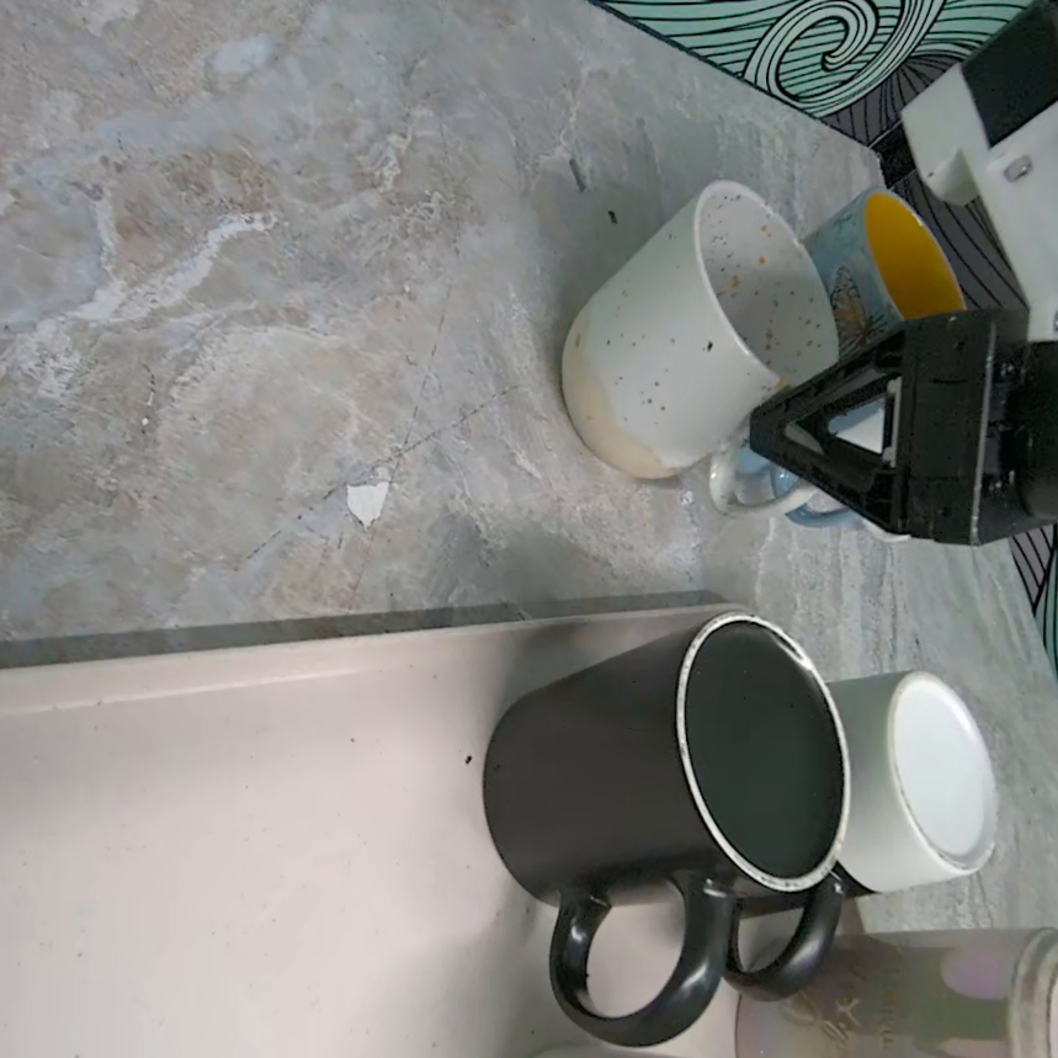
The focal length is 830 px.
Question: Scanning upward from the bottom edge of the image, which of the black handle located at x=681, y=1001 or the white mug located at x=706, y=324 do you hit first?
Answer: the black handle

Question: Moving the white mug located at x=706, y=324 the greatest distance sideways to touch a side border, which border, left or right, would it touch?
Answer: left

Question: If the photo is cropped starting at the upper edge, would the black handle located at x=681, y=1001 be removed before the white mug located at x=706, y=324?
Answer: no

